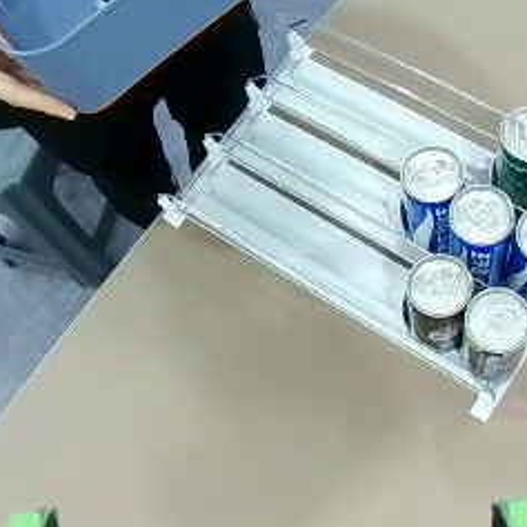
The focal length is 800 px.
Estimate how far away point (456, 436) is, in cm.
69.2
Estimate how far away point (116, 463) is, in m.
0.743
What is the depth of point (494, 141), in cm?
77.6
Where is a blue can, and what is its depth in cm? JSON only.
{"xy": [481, 214], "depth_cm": 60.7}
